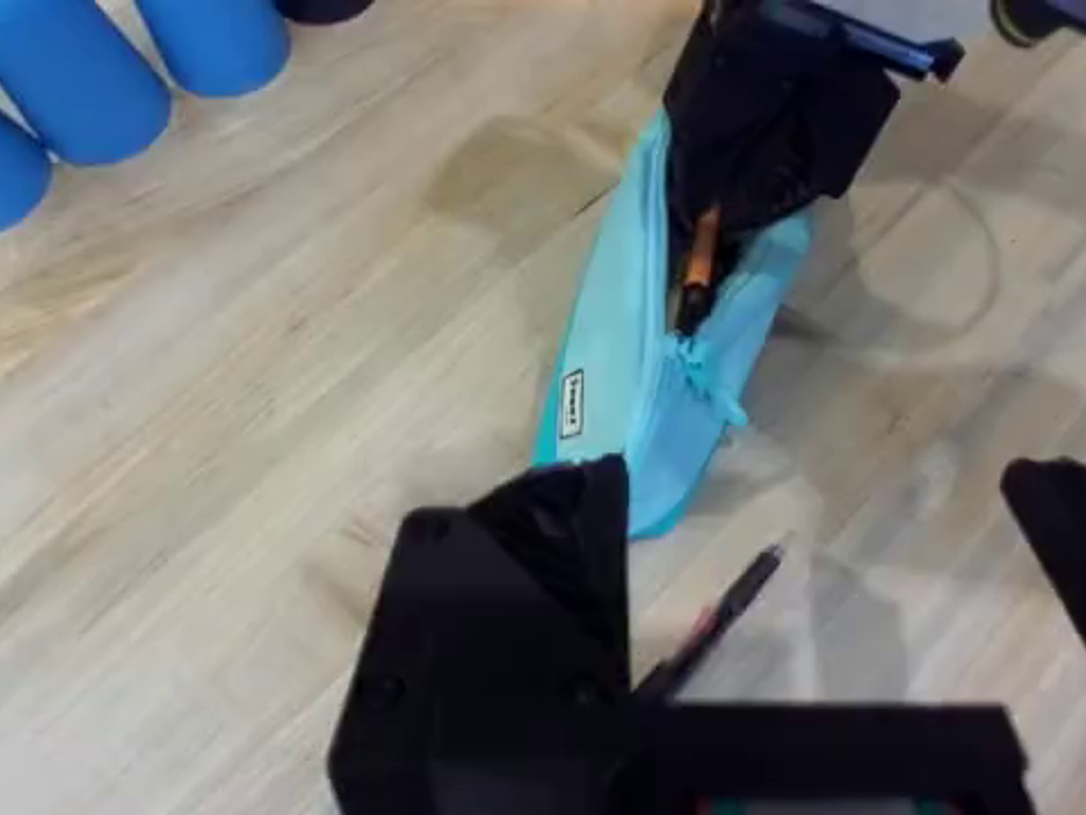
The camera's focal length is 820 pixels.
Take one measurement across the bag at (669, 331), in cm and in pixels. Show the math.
Physical size ≈ 8.8 cm
Opposite edges: (578, 299), (751, 361)
Size in pixels = sqrt((751 - 578)^2 + (361 - 299)^2) = 184 px
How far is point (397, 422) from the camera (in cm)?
42.9
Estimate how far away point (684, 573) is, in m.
0.41
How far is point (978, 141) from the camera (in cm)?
51.1
